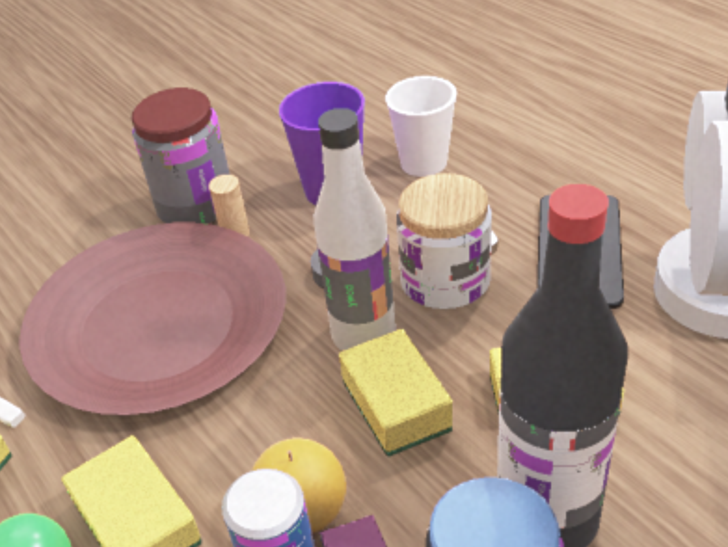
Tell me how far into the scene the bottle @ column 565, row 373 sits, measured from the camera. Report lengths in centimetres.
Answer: 56.8 centimetres
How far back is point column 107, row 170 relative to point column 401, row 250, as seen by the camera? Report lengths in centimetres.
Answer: 24.0 centimetres
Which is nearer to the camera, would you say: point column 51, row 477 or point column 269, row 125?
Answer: point column 51, row 477
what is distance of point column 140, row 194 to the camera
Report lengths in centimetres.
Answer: 107.5 centimetres
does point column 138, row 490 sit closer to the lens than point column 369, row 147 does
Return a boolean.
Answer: true
